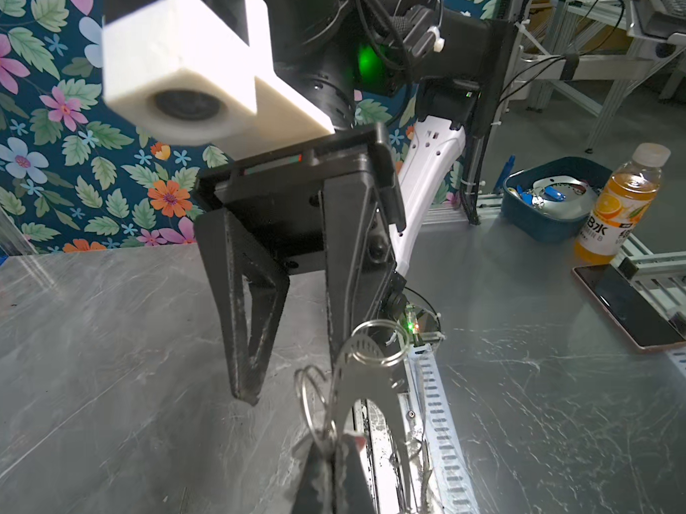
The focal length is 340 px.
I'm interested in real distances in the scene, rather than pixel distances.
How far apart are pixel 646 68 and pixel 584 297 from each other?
35.4 centimetres

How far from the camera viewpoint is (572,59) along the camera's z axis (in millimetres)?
553

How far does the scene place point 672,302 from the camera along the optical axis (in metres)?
0.561

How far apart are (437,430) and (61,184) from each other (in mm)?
815

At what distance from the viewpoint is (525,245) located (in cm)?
66.7

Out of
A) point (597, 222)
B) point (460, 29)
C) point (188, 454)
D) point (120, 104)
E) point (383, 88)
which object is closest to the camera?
point (120, 104)

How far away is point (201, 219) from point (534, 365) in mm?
506

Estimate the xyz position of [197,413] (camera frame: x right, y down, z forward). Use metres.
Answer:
(-0.202, 0.203, 0.456)

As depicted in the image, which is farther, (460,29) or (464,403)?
(464,403)

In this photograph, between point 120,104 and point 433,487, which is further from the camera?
point 433,487

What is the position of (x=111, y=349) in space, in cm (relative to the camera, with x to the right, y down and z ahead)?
(-37.4, 14.0, 52.9)

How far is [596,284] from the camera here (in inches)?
22.91

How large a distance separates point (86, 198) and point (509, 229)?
888mm

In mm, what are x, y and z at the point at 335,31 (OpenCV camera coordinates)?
(-4, -113, 183)

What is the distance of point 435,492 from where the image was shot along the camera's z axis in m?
0.384

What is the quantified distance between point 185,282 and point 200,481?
337mm

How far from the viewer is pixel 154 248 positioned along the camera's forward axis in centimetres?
70.0

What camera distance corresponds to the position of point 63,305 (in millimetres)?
599

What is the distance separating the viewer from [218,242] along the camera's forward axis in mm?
151

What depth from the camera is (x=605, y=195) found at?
55.8 cm

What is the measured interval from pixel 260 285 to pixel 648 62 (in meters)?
0.704

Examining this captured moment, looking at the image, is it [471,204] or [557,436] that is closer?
[557,436]

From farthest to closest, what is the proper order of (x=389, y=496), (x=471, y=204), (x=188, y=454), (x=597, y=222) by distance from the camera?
1. (x=471, y=204)
2. (x=597, y=222)
3. (x=188, y=454)
4. (x=389, y=496)
